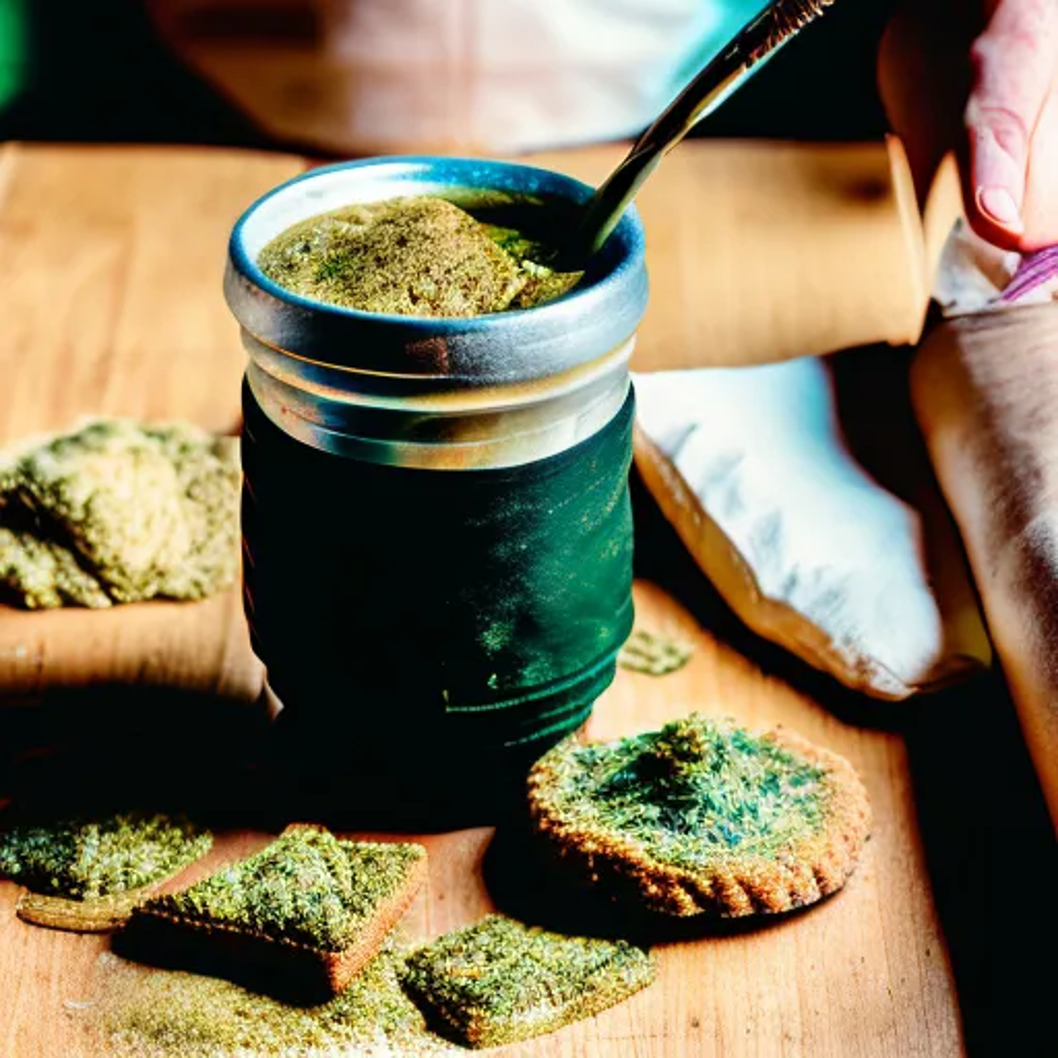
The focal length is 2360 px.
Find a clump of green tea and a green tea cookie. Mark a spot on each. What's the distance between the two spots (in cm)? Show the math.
Clump of green tea: pixel (412, 259), depth ≈ 43.5 cm
Green tea cookie: pixel (703, 817), depth ≈ 45.4 cm
Offset in the image plane ≈ 11.9 cm
Depth offset = 45.4 − 43.5 = 1.9 cm
Total distance = √(offset in the image plane² + depth offset²) = √(11.9² + 1.9²) = 12.1 cm
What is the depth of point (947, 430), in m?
0.535
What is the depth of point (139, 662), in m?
0.520
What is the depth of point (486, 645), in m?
0.447
